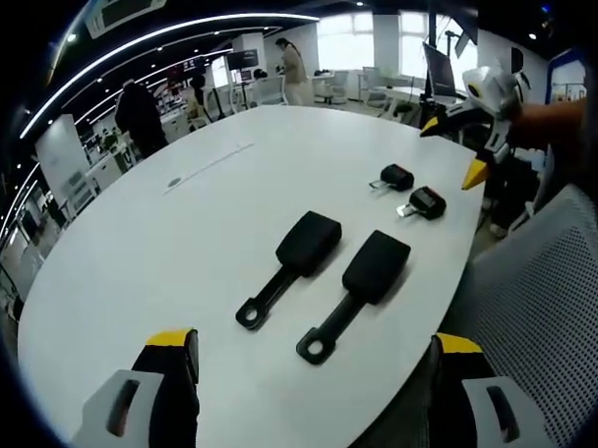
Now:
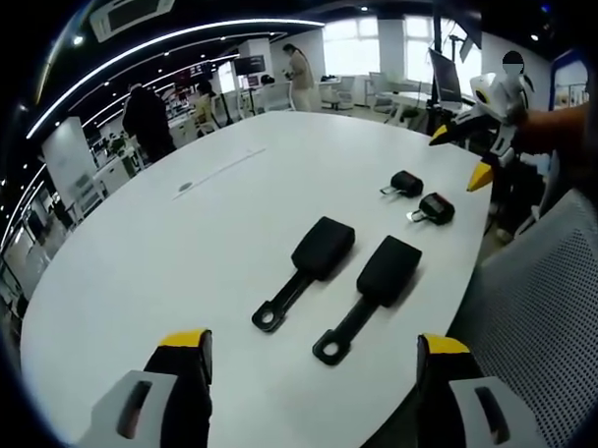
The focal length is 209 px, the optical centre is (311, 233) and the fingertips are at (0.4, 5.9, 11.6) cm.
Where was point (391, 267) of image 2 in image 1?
[378, 263]
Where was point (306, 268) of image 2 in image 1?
[291, 264]
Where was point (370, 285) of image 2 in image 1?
[356, 281]
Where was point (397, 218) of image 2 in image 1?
[387, 212]
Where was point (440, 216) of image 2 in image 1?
[430, 210]
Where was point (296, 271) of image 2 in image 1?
[281, 267]
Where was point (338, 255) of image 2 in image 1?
[324, 251]
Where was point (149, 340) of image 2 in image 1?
[138, 338]
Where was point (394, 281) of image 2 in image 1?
[382, 278]
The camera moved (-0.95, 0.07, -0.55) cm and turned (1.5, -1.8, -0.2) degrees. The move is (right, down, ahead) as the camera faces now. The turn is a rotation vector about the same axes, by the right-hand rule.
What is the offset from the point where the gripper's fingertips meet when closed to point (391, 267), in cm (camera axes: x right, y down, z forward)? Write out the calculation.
In image 1: (378, 263)
Lens distortion: small
With the camera's turn undone = (378, 263) rotated by (-1.5, 1.8, 0.2) degrees = (385, 269)
Disparity in x = 385 − 391 = -6 px, too small to triangulate
Depth ≈ 20.3 cm
Right of the camera ≈ 8.3 cm
Down from the camera ≈ 3.6 cm
Offset = (right, down, depth) − fingertips = (8.3, 3.6, 20.3) − (0.4, 5.9, 11.6) = (7.9, -2.3, 8.7) cm
Between the fingers? no
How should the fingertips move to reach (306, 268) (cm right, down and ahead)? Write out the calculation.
In image 1: (291, 264)
Lens distortion: small
With the camera's turn undone = (291, 264) rotated by (-1.5, 1.8, 0.2) degrees = (297, 269)
Disparity in x = 297 − 306 = -9 px, too small to triangulate
Depth ≈ 23.0 cm
Right of the camera ≈ -0.5 cm
Down from the camera ≈ 4.0 cm
Offset = (right, down, depth) − fingertips = (-0.5, 4.0, 23.0) − (0.4, 5.9, 11.6) = (-0.9, -1.9, 11.4) cm
Between the fingers? no
